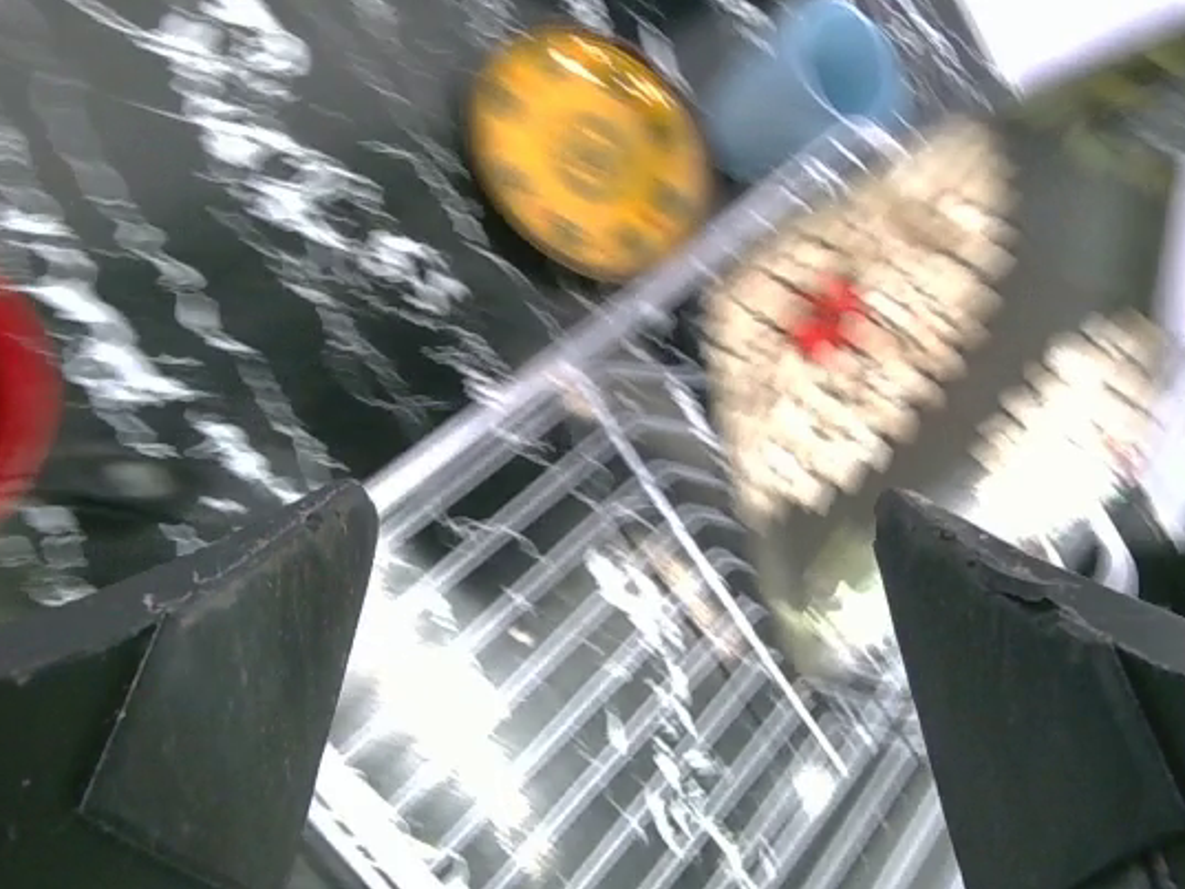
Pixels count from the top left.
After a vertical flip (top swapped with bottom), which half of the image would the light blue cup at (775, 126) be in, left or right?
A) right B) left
A) right
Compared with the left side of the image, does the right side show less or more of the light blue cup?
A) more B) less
A) more
